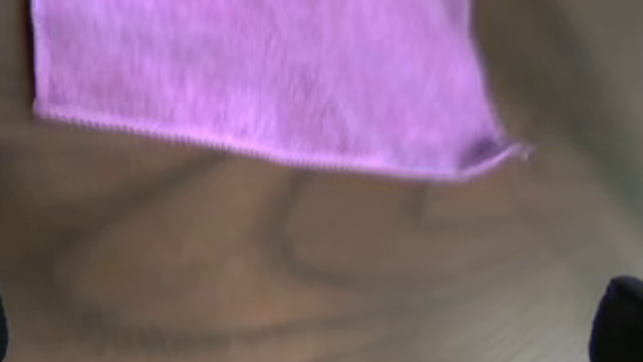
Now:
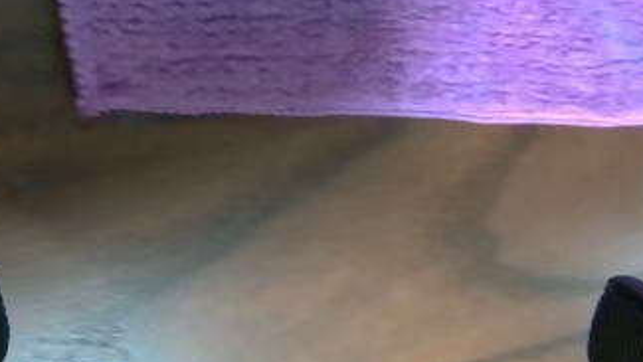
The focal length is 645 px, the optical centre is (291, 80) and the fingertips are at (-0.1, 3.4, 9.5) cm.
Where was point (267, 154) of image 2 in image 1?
[142, 163]
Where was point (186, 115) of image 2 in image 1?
[97, 124]
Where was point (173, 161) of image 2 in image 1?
[90, 152]
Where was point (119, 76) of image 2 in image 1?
[61, 92]
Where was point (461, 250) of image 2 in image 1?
[270, 245]
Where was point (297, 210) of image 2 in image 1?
[165, 199]
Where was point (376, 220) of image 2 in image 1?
[215, 215]
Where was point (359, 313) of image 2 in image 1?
[207, 276]
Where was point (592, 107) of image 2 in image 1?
[341, 154]
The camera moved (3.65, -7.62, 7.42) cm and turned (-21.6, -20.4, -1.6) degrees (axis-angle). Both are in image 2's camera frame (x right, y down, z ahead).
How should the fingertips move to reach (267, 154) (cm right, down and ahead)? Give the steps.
Same point in image 1: (142, 163)
Lens distortion: small
With the camera's turn undone = (142, 163) rotated by (21.6, 20.4, 1.6) degrees = (378, -87)
Shift in y = -87 - 154 = -241 px
Pixels from centre = -87 - 80 = -167 px
Depth = (focal length * move down - pixels from centre * move ahead) / shift = (645 * (-7.62) - (-167) * 7.42) / (-241) = (-4914.9 - (-1239.14)) / (-241) = -3675.76 / (-241) = 15.3 cm
Right of the camera = (x - centre x) * depth / focal length = (267 - 291) * 15.3 / 645 = -0.6 cm
Down from the camera = (y - centre y) * depth / focal length = (154 - 80) * 15.3 / 645 = 1.8 cm
From the fingertips = (right, down, depth) - fingertips = (-0.6, 1.8, 15.3) - (-0.1, 3.4, 9.5) = (-0.5, -1.6, 5.8) cm
If I closed now, would that point be between the fingertips? no
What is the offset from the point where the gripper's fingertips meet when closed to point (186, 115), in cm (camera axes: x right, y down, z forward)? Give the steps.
Same point in image 1: (97, 124)
Lens distortion: small
With the camera's turn undone = (97, 124) rotated by (21.6, 20.4, 1.6) degrees = (334, -127)
Shift in y = -127 - 115 = -242 px
Pixels from centre = -127 - 80 = -207 px
Depth = (focal length * move down - pixels from centre * move ahead) / shift = (645 * (-7.62) - (-207) * 7.42) / (-242) = (-4914.9 - (-1535.94)) / (-242) = -3378.96 / (-242) = 14.0 cm
Right of the camera = (x - centre x) * depth / focal length = (186 - 291) * 14.0 / 645 = -2.3 cm
Down from the camera = (y - centre y) * depth / focal length = (115 - 80) * 14.0 / 645 = 0.8 cm
From the fingertips = (right, down, depth) - fingertips = (-2.3, 0.8, 14.0) - (-0.1, 3.4, 9.5) = (-2.2, -2.6, 4.5) cm
If I closed now, would that point be between the fingertips? no
